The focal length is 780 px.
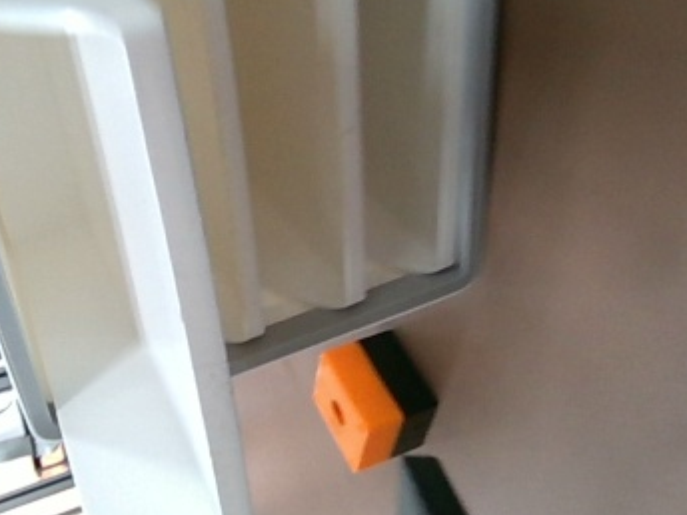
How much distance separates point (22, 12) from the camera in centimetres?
18.2

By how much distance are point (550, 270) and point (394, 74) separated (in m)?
0.139

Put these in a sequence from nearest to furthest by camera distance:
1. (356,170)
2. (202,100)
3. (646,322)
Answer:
(202,100)
(646,322)
(356,170)

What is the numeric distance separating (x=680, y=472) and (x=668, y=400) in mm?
38

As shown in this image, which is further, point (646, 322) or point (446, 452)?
point (446, 452)

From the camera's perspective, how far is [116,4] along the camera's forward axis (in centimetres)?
17.8

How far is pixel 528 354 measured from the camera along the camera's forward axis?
19.33 inches

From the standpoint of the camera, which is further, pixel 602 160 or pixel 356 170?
pixel 356 170

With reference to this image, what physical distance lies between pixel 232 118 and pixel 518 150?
164 mm

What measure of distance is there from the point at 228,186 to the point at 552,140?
0.550 ft

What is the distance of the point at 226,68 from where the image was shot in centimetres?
35.4

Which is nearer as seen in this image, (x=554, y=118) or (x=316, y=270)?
(x=554, y=118)

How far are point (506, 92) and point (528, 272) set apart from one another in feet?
0.344

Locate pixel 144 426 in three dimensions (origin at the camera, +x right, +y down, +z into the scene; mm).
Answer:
(-101, 85, 388)

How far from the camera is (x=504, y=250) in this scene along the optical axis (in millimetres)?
479

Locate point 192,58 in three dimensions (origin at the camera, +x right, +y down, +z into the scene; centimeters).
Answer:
(-7.1, -9.4, 35.7)

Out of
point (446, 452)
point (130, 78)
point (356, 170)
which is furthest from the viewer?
point (446, 452)

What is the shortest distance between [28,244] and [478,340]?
11.93 inches

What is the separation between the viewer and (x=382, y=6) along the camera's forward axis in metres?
0.417

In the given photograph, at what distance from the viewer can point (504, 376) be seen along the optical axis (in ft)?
1.708

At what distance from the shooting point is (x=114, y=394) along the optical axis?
0.405 meters

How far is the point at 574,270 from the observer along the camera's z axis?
0.430m

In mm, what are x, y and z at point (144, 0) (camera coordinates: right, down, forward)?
(-48, -63, 181)
